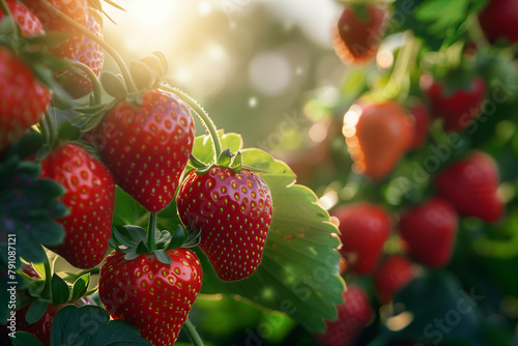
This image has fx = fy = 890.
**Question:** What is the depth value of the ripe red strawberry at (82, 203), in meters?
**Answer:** Estimated at 0.265 meters.

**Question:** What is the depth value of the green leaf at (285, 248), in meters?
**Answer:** Estimated at 0.348 meters.

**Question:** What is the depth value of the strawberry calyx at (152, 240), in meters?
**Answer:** Estimated at 0.295 meters.

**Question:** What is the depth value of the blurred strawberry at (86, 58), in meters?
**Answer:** Estimated at 0.285 meters.

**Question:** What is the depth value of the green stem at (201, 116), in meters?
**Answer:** Estimated at 0.293 meters.

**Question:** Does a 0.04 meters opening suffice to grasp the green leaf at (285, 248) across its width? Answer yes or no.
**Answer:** No

